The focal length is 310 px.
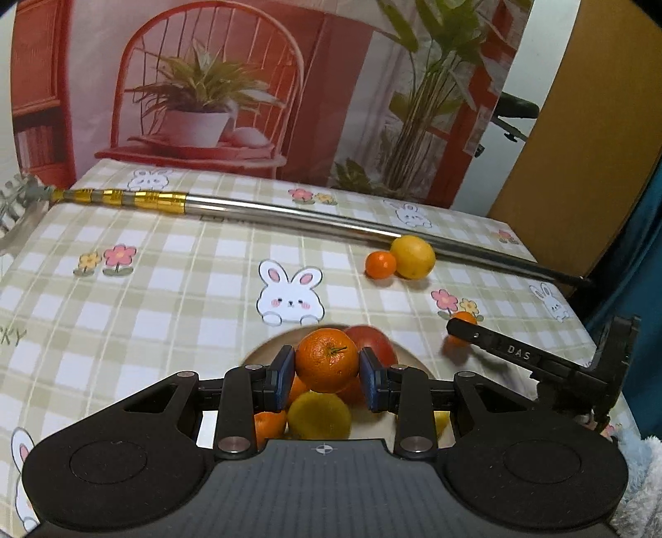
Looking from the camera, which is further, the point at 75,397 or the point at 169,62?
the point at 169,62

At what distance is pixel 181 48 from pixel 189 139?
0.769ft

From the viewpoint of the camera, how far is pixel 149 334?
26.7 cm

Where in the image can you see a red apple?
(374, 344)

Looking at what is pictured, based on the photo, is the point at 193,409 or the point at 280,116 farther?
the point at 280,116

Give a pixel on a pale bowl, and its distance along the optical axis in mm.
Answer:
(265, 350), 264 mm

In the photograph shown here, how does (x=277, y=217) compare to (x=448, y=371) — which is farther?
(x=277, y=217)

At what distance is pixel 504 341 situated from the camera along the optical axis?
0.274m

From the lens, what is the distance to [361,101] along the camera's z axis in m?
0.664

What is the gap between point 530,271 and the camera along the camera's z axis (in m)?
0.531

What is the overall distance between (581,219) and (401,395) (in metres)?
0.813

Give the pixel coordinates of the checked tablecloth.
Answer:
(166,297)

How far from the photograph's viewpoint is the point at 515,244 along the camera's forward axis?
64.9 centimetres

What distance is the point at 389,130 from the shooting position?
0.730m

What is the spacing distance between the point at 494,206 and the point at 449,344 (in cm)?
59.6

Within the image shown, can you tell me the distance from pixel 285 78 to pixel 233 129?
17.5cm

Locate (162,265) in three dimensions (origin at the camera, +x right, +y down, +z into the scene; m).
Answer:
(-0.190, -0.015, 0.336)

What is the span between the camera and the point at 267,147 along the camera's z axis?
28.16 inches

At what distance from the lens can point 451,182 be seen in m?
0.871

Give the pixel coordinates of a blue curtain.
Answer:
(637, 256)

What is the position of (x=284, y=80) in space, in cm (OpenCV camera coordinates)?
(-8.3, -45.4, 59.5)

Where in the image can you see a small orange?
[269, 424]

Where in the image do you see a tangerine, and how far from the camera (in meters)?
(326, 355), 0.142 meters
